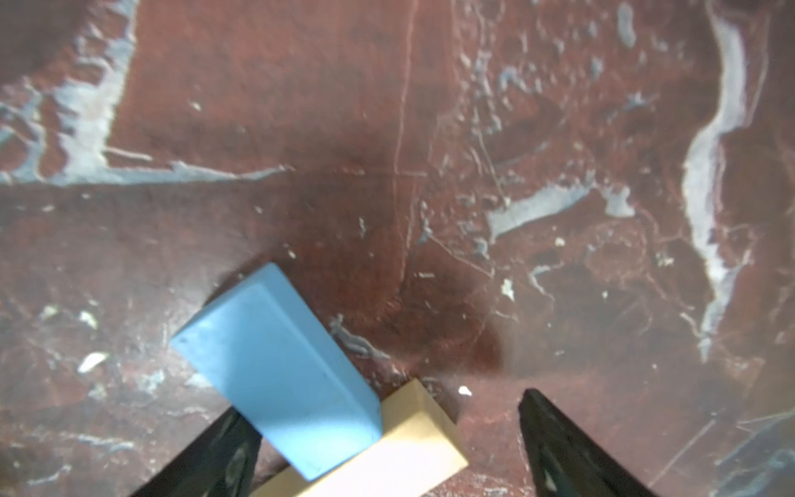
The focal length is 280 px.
depth to the blue block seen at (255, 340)	7.3 centimeters.
the blue block lateral offset relative to the gripper	Left: 3.6 centimeters.
gripper-frame vertical shift to the blue block	Up: 3.4 centimeters.
